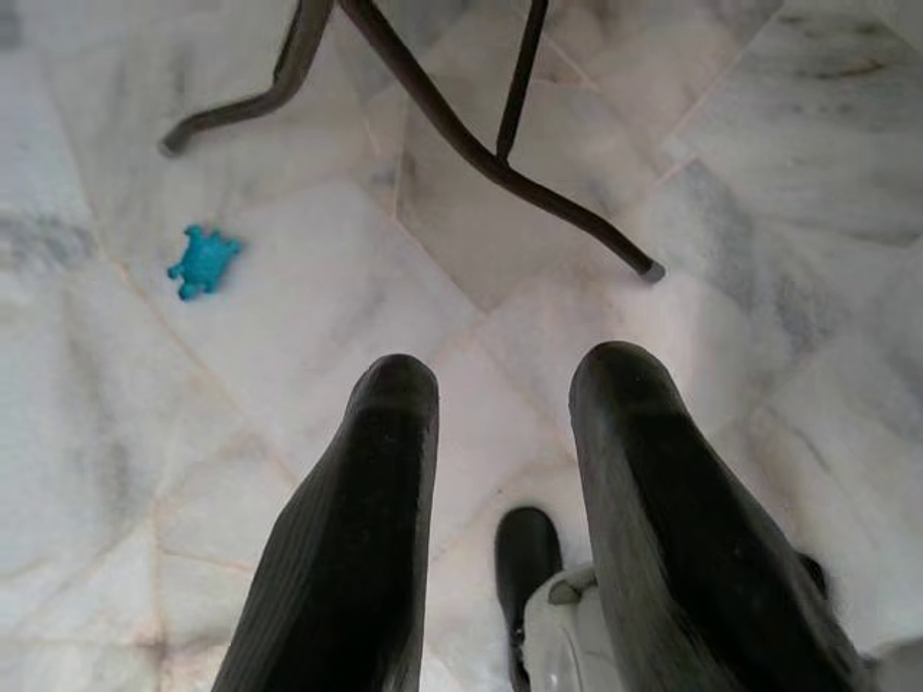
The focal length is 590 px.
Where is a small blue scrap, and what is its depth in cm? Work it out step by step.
Position in the image: (209, 253)
Opposite edges: (180, 297), (218, 230)
Apparent span = √((218 - 180)² + (297 - 230)²) = 77 px
True span ≈ 8.9 cm
Depth = focal length · true span / apparent span = 590 · 8.9 / 77 = 68.2 cm
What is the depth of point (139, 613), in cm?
61.3
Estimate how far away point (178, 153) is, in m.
0.72
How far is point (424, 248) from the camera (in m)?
0.69
